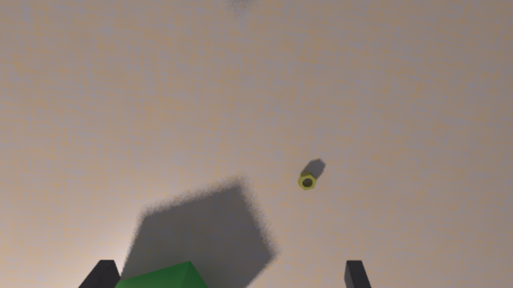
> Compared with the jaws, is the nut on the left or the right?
right
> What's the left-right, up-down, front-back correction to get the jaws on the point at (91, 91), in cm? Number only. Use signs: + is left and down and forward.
(7.7, -6.3, 5.9)
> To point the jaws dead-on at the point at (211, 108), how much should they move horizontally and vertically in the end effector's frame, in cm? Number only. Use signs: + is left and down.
(1.6, -5.4)
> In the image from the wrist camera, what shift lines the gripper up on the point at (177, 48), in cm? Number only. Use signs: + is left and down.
(2.9, -8.4)
